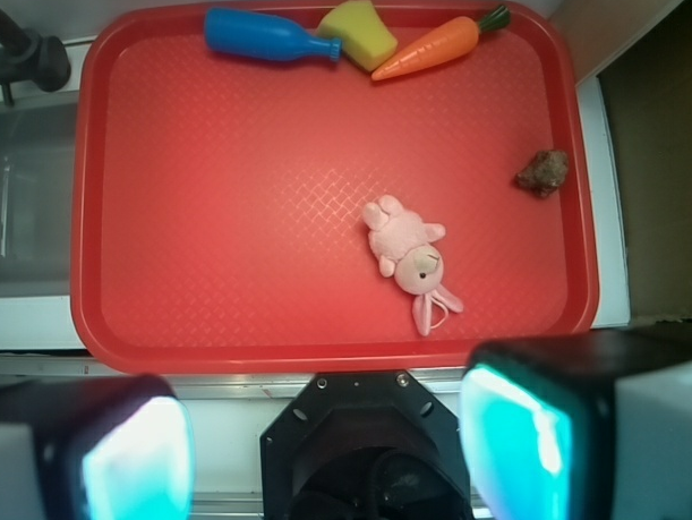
**Question:** What's the depth to the yellow sponge? Use m. Roughly is fine.
**Answer:** 0.30 m

**Question:** rock visible? (Y/N)
**Answer:** Y

**Question:** At which pixel can you see a red tray, and how far away, in m?
**Answer:** column 212, row 214, 0.30 m

